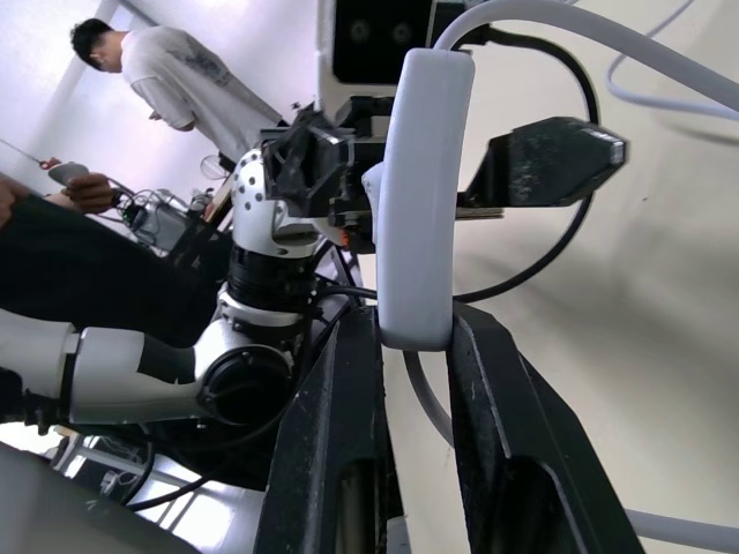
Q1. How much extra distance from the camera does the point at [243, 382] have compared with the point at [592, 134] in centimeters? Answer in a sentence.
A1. The depth of the point at [243, 382] minus the depth of the point at [592, 134] comes out to 22 centimeters.

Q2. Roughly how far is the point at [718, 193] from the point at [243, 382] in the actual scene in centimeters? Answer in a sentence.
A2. The distance from the point at [718, 193] to the point at [243, 382] is 31 centimeters.

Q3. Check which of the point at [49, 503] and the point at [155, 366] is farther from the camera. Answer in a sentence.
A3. As for the point at [49, 503] and the point at [155, 366], the farther away is the point at [155, 366].

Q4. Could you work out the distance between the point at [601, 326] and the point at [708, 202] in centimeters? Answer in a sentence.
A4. The point at [601, 326] and the point at [708, 202] are 8 centimeters apart.

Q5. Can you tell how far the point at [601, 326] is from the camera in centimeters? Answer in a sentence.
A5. From the look of it, the point at [601, 326] is 22 centimeters from the camera.

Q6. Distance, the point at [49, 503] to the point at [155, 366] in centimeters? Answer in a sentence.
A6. A string stretched from the point at [49, 503] to the point at [155, 366] would measure 10 centimeters.

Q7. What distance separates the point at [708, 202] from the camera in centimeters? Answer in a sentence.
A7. The point at [708, 202] is at a depth of 21 centimeters.

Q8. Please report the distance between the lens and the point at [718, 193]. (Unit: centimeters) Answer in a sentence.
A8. In camera coordinates, the point at [718, 193] has a depth of 21 centimeters.

